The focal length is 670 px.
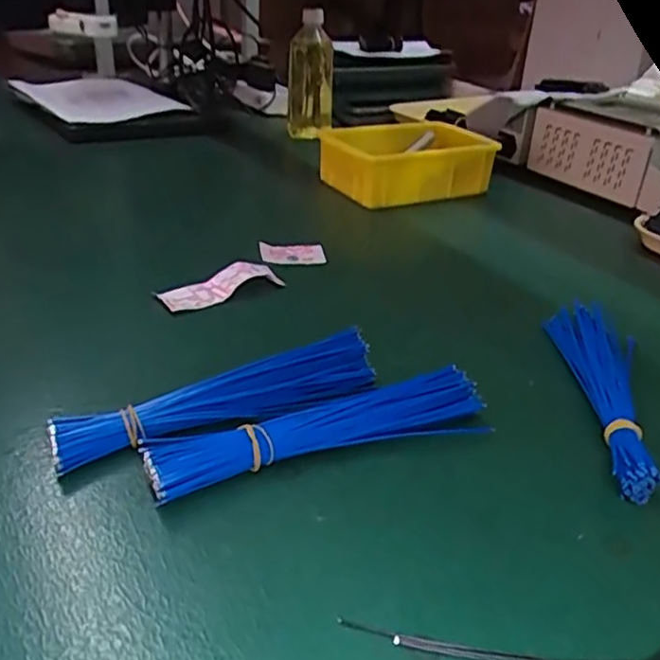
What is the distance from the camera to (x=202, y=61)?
3.771 feet

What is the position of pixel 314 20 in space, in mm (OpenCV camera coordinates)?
(-22, -444, 954)

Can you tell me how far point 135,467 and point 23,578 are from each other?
0.081 metres

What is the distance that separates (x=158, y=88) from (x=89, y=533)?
0.958m

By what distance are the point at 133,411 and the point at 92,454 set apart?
32 millimetres

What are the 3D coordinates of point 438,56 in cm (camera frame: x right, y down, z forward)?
(24.3, -61.1, 148.3)

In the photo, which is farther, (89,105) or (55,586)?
(89,105)

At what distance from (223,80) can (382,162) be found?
1.748 ft

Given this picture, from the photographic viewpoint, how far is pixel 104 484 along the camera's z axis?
0.356m

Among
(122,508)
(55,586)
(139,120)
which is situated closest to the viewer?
(55,586)

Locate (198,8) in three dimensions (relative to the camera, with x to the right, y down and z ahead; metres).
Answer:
(-0.205, -0.502, 1.040)

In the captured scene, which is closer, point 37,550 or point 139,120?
point 37,550

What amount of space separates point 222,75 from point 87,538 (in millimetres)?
983

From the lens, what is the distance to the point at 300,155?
3.551ft

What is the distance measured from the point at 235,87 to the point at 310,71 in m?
0.248

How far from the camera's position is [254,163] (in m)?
1.190

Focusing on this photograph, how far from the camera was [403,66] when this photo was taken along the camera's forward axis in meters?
1.447

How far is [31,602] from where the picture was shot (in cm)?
28.8

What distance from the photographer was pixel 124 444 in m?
0.378

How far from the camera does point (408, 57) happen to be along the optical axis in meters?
1.407

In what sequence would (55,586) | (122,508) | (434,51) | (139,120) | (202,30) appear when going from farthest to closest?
(434,51), (202,30), (139,120), (122,508), (55,586)

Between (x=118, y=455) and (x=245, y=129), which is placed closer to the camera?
(x=118, y=455)

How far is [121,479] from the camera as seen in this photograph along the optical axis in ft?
1.180
